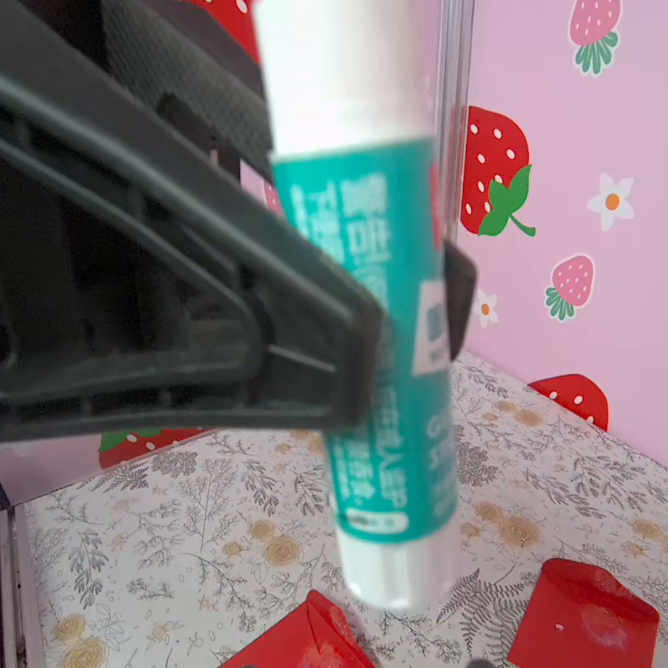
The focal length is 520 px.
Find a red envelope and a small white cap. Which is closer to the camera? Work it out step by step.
Red envelope: pixel (586, 633), depth ≈ 45.9 cm
Small white cap: pixel (331, 12), depth ≈ 6.2 cm
Compare the depths: 6.2 < 45.9
Answer: small white cap
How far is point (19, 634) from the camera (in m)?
0.47
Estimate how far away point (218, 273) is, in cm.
7.4
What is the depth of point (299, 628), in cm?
46.7
